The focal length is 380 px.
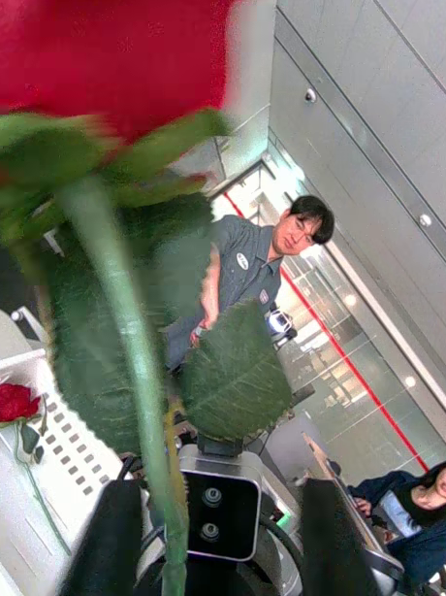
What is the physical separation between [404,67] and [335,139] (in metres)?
1.22

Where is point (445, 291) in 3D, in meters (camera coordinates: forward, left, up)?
(3.625, -2.138, 0.060)

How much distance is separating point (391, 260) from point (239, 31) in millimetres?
2702

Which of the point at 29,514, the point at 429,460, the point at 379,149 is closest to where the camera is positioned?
the point at 29,514

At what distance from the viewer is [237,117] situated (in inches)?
161.37

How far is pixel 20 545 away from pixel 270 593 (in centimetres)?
55.5

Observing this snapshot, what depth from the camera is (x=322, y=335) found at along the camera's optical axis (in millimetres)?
5674

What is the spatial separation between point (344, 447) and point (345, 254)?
289.5 cm

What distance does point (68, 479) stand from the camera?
2.435 ft

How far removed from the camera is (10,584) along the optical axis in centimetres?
49.7

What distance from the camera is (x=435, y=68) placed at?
2.17m

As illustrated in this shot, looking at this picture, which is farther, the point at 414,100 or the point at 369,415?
the point at 369,415

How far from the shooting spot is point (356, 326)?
18.619 ft

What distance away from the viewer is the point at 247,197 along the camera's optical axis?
19.652ft

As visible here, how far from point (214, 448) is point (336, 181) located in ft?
14.23

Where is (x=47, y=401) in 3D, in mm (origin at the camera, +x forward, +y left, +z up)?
(745, 345, -204)

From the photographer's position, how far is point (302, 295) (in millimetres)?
5699

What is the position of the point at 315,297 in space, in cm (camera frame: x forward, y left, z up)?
(570.8, -138.8, 0.6)

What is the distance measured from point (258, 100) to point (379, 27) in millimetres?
1885

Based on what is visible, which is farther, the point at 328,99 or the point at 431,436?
the point at 431,436

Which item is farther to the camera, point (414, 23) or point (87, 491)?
point (414, 23)

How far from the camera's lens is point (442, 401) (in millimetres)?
4840

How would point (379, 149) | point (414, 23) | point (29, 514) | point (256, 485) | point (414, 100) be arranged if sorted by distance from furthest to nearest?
point (379, 149) > point (414, 100) > point (414, 23) > point (29, 514) > point (256, 485)
